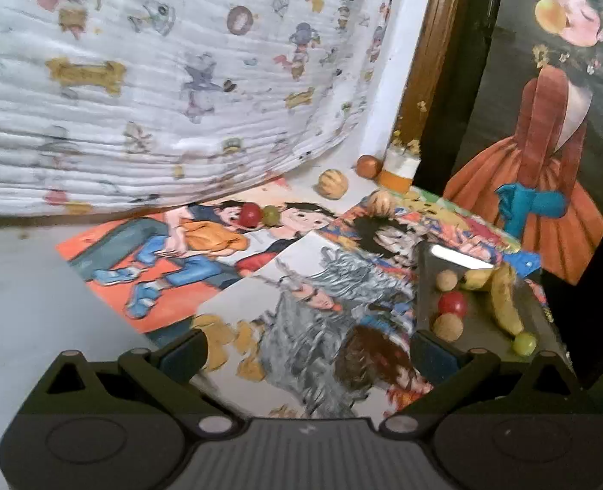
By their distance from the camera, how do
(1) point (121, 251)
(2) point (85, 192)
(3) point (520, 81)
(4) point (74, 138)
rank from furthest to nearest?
(3) point (520, 81) > (1) point (121, 251) > (2) point (85, 192) > (4) point (74, 138)

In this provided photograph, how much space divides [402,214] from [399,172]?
0.560 feet

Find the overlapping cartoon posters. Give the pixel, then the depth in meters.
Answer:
[288, 301], 0.267 meters

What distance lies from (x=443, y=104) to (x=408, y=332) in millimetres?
872

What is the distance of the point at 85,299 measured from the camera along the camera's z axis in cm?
20.0

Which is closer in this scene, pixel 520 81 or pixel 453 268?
pixel 453 268

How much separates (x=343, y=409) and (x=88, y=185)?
26.9 cm

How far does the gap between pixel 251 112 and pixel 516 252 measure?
50.7 centimetres

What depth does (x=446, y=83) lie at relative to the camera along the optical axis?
0.81m

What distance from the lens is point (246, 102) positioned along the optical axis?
344 mm

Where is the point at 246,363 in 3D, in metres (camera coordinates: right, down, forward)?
(-0.035, 0.075, 0.191)

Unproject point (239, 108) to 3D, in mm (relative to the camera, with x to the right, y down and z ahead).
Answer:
(-72, -158, 339)

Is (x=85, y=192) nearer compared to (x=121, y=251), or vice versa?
(x=85, y=192)

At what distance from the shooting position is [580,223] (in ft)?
2.40

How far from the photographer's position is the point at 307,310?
0.862ft

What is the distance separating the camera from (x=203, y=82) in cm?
28.1

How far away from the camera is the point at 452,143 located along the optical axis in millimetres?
891

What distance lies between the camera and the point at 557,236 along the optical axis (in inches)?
31.02
